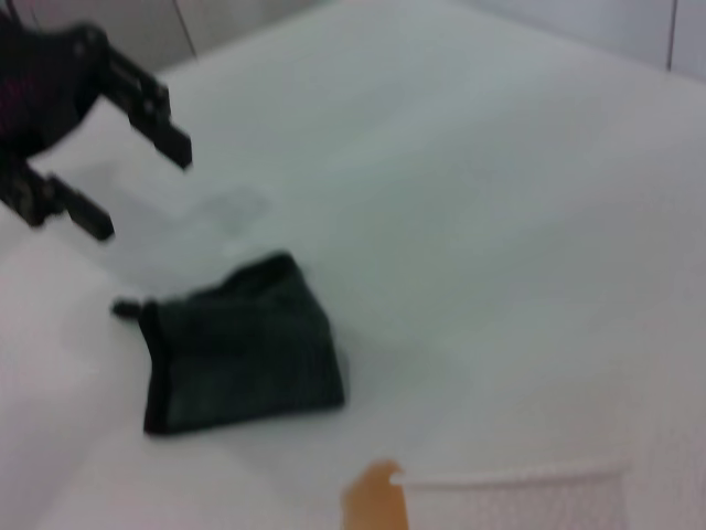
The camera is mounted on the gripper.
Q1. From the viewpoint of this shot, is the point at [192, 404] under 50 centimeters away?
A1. yes

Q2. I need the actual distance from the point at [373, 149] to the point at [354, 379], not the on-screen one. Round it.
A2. I get 22 centimeters.

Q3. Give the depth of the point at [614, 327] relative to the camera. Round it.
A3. 34 centimeters or so.

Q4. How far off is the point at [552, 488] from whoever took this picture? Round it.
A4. It's about 28 centimeters away.

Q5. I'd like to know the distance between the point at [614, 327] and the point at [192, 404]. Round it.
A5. Straight line: 21 centimeters.

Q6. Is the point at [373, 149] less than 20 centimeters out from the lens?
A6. no

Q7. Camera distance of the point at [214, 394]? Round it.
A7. 34 centimeters.

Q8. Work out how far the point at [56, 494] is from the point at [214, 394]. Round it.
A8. Close to 9 centimeters.

